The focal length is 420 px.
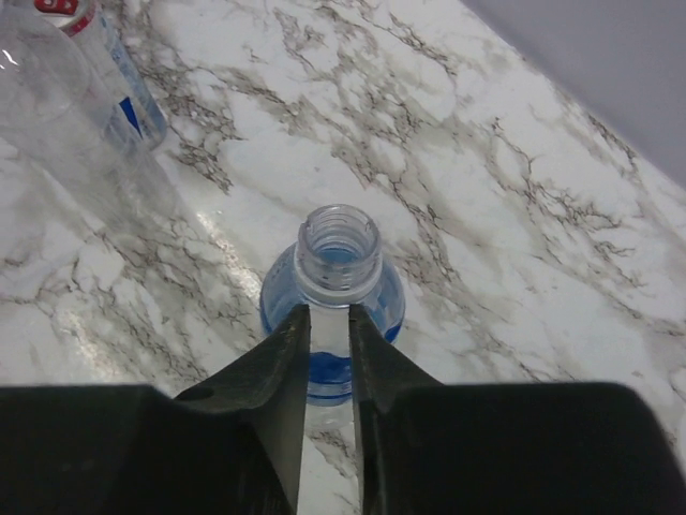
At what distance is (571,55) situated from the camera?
40.1 cm

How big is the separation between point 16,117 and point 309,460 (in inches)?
10.77

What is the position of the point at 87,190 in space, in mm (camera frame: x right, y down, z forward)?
(-176, -47, 283)

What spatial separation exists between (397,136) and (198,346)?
253mm

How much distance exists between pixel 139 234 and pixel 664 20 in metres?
0.454

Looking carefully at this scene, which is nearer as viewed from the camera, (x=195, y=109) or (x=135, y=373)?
(x=135, y=373)

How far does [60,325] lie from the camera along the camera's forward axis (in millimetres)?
326

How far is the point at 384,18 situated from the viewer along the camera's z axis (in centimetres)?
44.1

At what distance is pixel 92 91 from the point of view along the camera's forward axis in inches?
9.41

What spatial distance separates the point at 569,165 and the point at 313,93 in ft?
0.825

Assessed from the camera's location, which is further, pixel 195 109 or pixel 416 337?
pixel 195 109

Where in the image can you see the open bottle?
(338, 252)

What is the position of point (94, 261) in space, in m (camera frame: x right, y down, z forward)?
(-0.207, 0.001, 0.343)

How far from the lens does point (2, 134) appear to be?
0.731ft

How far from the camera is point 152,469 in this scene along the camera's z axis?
0.113 feet

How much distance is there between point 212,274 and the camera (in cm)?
34.4

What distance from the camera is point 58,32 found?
21.9 cm

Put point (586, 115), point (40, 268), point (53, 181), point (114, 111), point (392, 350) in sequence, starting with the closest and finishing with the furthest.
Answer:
point (392, 350), point (114, 111), point (40, 268), point (53, 181), point (586, 115)
